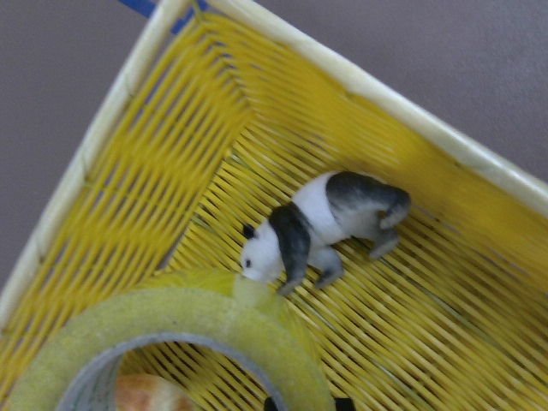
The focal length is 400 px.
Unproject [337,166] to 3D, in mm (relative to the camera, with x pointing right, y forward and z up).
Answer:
(34, 214, 20)

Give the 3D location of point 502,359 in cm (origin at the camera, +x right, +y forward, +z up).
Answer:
(10.9, 18.7, -7.4)

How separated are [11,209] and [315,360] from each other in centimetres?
26.3

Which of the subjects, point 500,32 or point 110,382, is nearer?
point 110,382

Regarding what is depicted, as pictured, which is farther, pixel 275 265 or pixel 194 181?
pixel 194 181

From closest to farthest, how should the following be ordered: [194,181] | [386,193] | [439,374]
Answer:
[386,193], [439,374], [194,181]

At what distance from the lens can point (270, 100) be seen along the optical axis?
206 millimetres

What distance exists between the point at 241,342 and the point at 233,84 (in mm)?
142

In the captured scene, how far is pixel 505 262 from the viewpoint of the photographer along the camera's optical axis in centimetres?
18.5

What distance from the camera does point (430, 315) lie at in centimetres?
19.9

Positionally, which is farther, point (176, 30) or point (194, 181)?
point (194, 181)

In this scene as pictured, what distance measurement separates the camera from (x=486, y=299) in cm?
19.3

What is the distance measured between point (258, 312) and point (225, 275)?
0.020 meters

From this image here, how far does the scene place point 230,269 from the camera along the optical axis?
0.229 m

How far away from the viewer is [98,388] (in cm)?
12.5

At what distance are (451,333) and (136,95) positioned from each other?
0.631 feet

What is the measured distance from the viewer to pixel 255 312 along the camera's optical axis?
10.9 cm

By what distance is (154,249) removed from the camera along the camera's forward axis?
0.233m

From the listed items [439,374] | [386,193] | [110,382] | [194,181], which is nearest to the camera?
[110,382]

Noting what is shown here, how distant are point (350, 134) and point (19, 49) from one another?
0.841 feet

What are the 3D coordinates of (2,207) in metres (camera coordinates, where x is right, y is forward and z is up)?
(-0.195, 0.283, -0.003)

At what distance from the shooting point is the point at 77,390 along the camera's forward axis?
110mm

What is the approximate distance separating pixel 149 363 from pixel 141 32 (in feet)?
0.693
